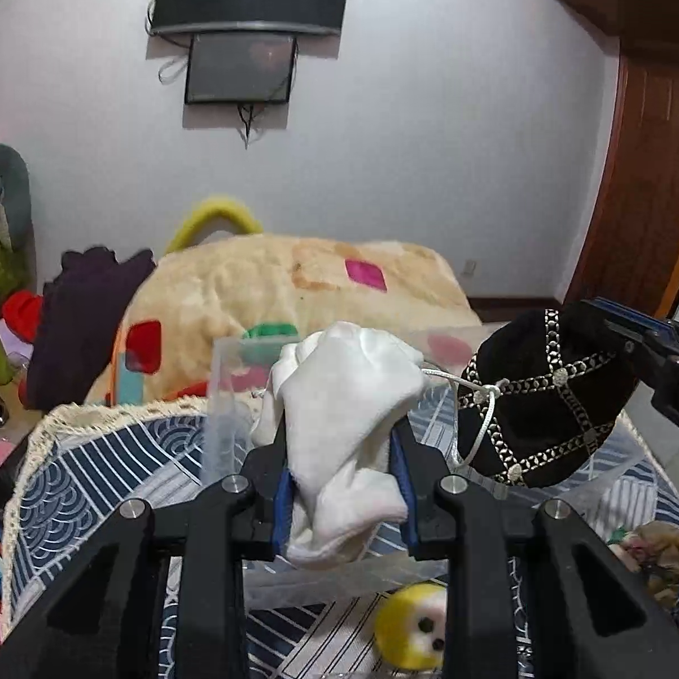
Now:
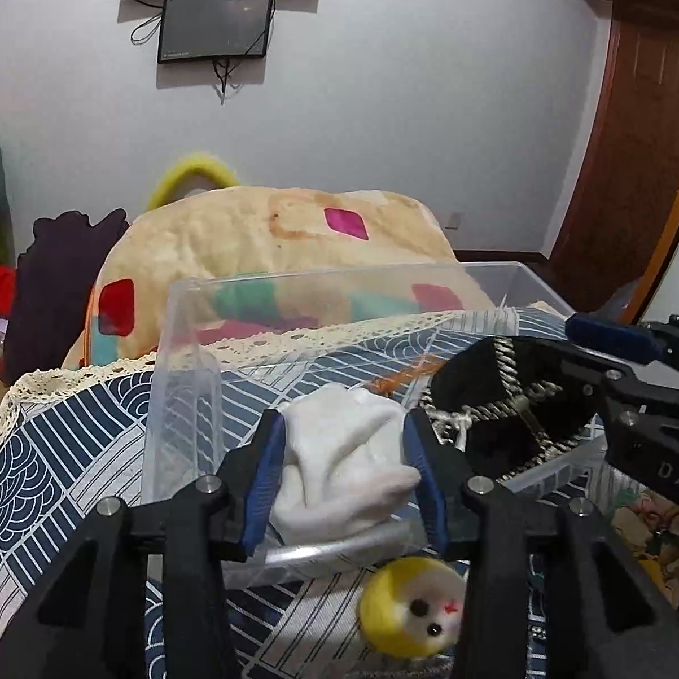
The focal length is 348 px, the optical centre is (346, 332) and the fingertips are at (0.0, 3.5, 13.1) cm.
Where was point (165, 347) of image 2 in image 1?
[208, 398]
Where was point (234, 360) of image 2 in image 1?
[264, 409]
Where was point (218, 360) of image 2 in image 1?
[251, 409]
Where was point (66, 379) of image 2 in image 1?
[102, 415]
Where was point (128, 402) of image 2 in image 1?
[165, 442]
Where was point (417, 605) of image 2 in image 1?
[424, 623]
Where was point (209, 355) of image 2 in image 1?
[243, 404]
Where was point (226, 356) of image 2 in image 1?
[257, 405]
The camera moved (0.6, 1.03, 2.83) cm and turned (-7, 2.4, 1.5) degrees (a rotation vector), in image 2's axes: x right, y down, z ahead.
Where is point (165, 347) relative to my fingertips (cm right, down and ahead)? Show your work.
In image 1: (208, 398)
Lens distortion: too large to triangulate
Estimated depth ≈ 14.2 cm
Right of the camera ≈ -8.2 cm
Down from the camera ≈ 0.7 cm
From the fingertips = (right, down, depth) - fingertips = (-8.2, 0.7, 14.2) - (0.0, 3.5, 13.1) = (-8.2, -2.8, 1.1) cm
Between the fingers? no
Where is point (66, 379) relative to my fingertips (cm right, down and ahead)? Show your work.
In image 1: (102, 415)
Lens distortion: too large to triangulate
Estimated depth ≈ 20.8 cm
Right of the camera ≈ -22.2 cm
Down from the camera ≈ 3.8 cm
From the fingertips = (right, down, depth) - fingertips = (-22.2, 3.8, 20.8) - (0.0, 3.5, 13.1) = (-22.2, 0.3, 7.7) cm
Between the fingers? no
